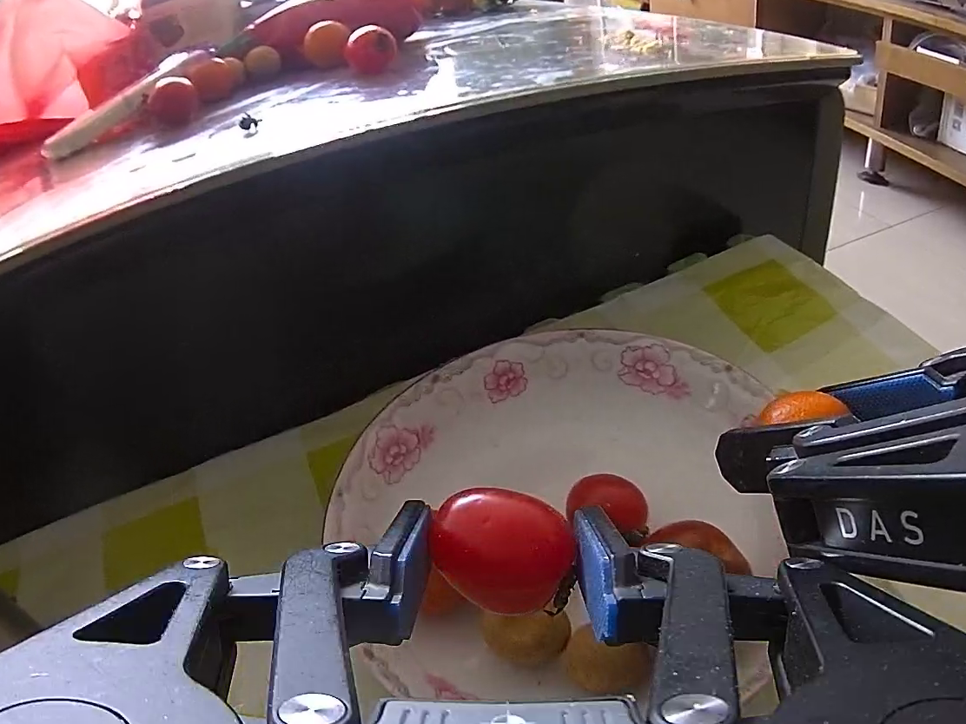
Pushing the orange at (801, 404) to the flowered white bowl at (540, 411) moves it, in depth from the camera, farther
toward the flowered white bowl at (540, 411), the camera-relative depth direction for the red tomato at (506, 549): farther
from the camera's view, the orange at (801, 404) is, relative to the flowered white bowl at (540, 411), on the right.
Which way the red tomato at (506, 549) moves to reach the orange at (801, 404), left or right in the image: right.
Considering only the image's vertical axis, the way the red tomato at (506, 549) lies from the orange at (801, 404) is down.
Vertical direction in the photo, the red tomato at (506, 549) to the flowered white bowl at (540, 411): up.
